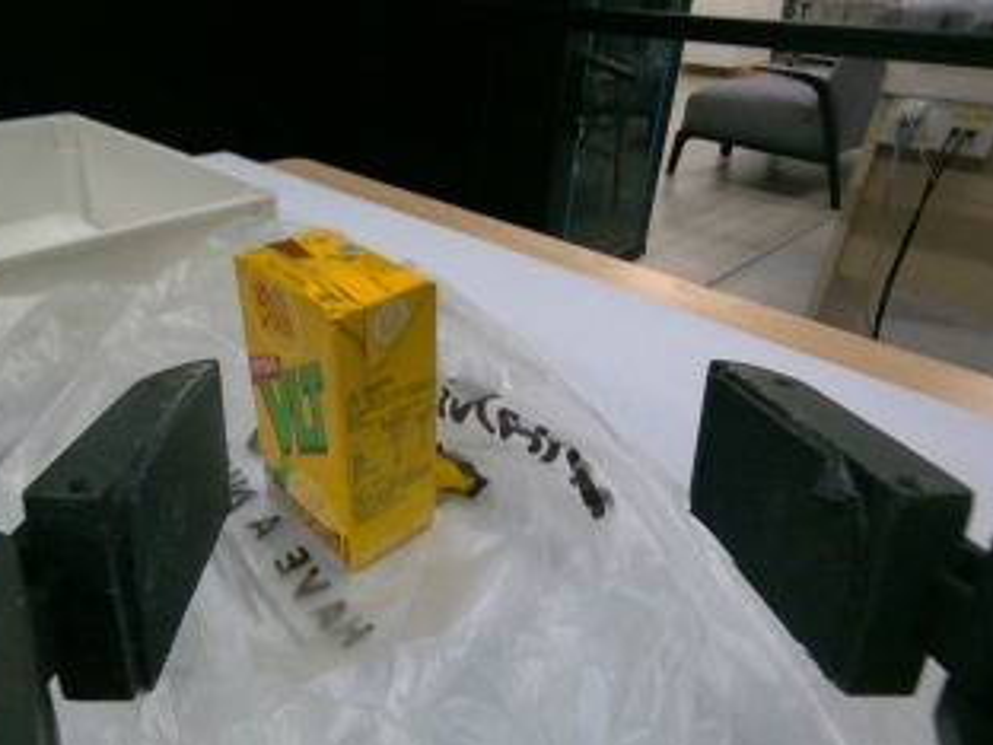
length (the yellow carton): 11.9 cm.
viewer distance to the yellow carton: 20.7 cm.
